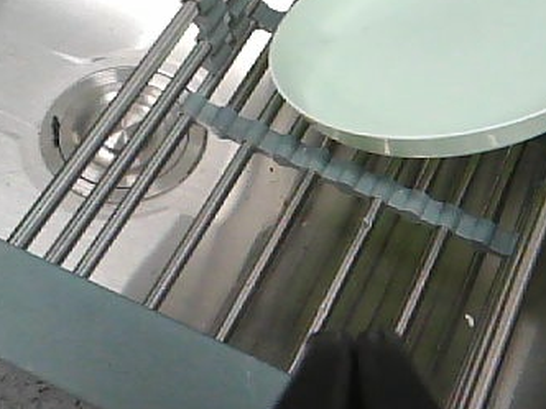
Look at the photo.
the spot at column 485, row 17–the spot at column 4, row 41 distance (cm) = 35.1
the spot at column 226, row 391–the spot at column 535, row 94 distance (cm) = 19.1
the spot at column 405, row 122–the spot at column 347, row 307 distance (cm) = 9.0
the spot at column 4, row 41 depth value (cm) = 59.6
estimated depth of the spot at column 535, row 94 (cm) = 35.3
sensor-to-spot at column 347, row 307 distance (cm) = 37.8
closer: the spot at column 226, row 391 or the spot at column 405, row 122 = spot at column 226, row 391
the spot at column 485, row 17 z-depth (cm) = 40.9
